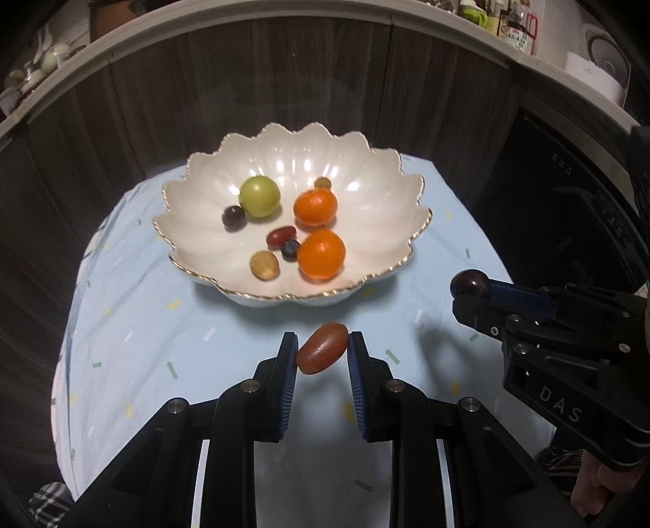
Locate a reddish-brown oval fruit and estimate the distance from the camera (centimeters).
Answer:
(323, 353), 11.3 centimeters

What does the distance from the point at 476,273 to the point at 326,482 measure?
0.595 feet

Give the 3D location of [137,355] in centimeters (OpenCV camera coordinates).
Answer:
(-17.7, 7.6, 18.3)

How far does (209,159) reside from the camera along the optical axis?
0.281 m

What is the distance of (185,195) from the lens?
0.251 m

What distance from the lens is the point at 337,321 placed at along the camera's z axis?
22.2 centimetres

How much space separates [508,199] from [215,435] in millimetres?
819

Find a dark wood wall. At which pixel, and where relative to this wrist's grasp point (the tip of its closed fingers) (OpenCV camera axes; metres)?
[284, 81], offset (-0.075, -0.434, 0.264)

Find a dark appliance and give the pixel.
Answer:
[569,195]

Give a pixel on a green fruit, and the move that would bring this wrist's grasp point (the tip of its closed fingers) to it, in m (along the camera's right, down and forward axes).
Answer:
[259,196], offset (-0.067, -0.121, 0.125)

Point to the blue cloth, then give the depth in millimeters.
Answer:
(134, 325), 200 millimeters

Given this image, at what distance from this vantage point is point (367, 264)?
239 mm

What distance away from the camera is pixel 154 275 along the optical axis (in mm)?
237

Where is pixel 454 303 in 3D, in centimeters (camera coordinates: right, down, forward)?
(8.2, 1.7, 13.8)

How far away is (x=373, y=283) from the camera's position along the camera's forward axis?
246 mm

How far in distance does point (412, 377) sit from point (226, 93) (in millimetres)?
574

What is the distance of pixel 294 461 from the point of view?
14.9 cm

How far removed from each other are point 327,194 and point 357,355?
19.9cm

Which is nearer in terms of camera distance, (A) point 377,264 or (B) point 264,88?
(A) point 377,264

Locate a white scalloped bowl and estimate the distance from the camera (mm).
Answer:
(378,195), 296 mm

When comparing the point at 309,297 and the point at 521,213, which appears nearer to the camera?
the point at 309,297

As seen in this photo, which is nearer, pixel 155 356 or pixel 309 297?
pixel 309 297

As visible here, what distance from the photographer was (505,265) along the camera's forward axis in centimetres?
62.8
